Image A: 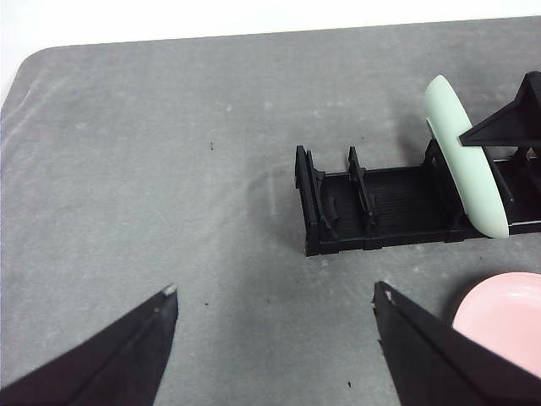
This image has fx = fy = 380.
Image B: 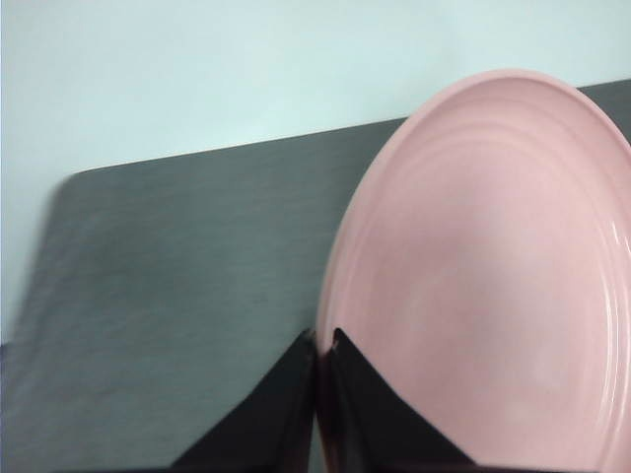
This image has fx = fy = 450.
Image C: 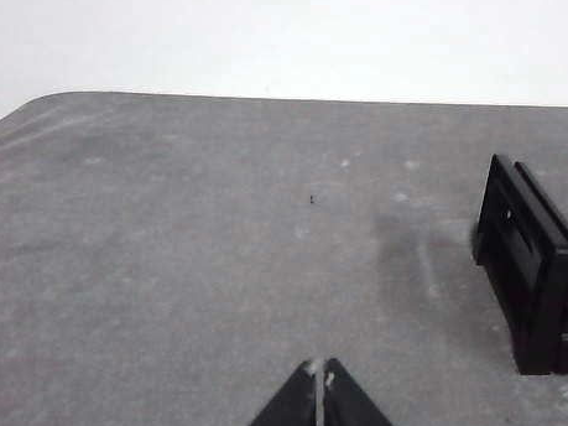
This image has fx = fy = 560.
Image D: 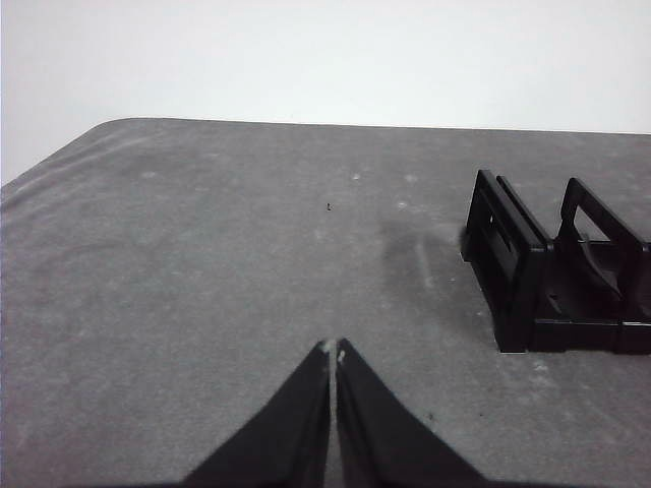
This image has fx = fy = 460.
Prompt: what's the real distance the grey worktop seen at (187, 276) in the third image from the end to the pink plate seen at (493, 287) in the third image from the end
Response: about 50.8 centimeters

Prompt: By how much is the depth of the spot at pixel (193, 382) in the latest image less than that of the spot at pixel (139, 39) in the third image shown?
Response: 44.6 centimeters

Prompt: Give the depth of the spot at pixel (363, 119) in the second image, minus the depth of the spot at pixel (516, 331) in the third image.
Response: 42.1 centimeters

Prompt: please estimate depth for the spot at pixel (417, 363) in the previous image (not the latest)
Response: about 29.8 centimeters

